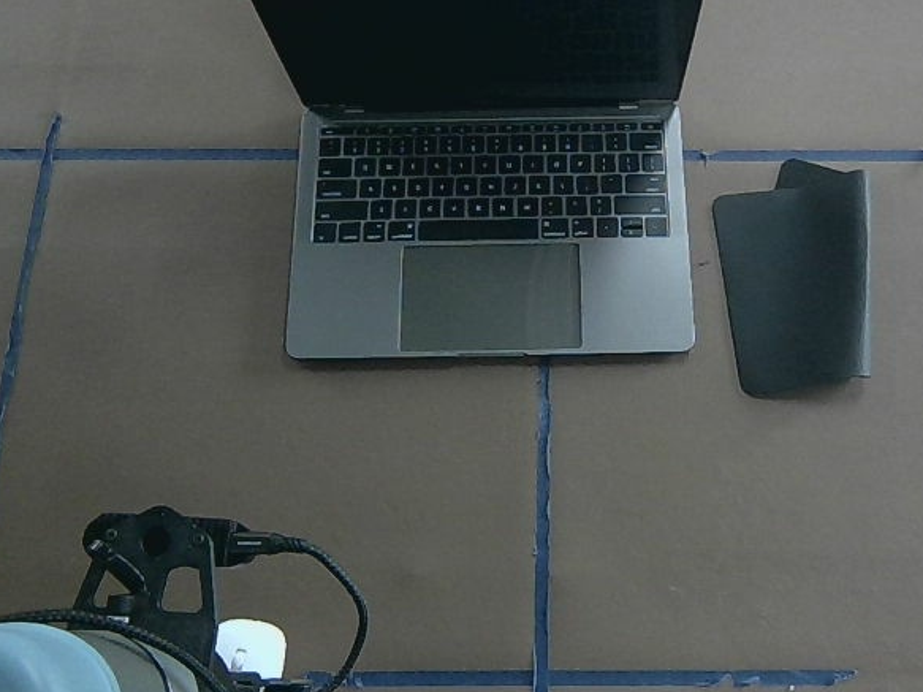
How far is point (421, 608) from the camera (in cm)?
76.8
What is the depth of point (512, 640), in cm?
76.4
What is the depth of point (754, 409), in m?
0.824
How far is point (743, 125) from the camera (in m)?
0.907
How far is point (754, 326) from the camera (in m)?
0.847
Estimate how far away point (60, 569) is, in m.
0.779
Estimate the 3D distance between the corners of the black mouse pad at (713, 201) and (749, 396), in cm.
16.2
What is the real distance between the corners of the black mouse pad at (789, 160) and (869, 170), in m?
0.064
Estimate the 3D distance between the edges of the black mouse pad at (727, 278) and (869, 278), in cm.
10.8
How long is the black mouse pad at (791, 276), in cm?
19.4
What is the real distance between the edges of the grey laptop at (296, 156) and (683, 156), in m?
0.310
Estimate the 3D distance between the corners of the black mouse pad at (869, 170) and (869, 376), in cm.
16.9
